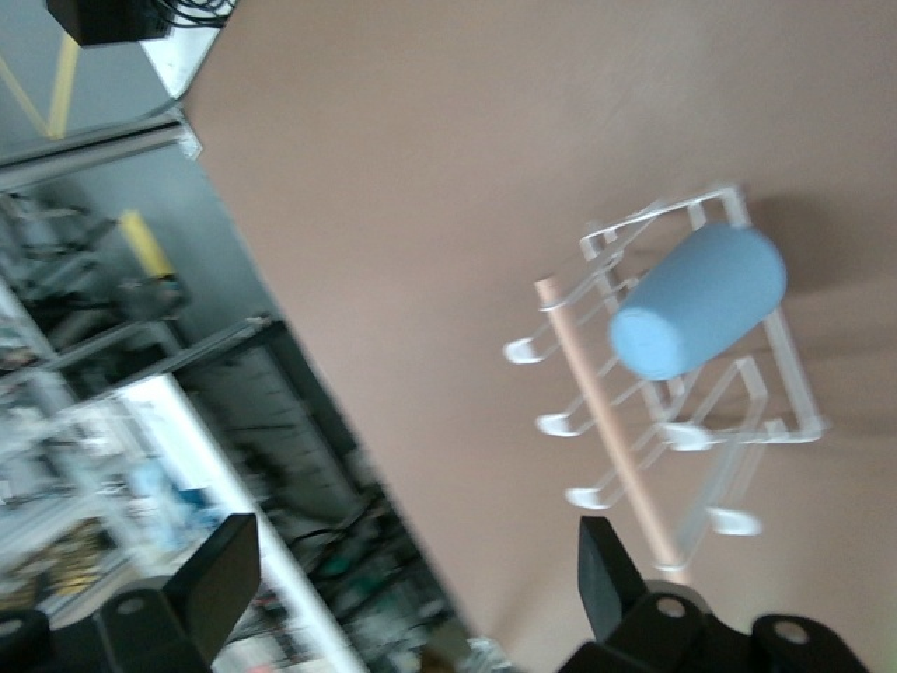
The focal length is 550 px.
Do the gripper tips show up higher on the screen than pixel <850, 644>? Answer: Yes
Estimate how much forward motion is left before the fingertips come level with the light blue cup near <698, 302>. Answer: Around 16.8 centimeters
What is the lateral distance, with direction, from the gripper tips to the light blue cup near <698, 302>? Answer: Right 15.7 centimeters
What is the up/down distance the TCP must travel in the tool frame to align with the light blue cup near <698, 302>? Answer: Up 7.2 centimeters
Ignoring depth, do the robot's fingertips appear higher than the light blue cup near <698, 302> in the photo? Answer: No
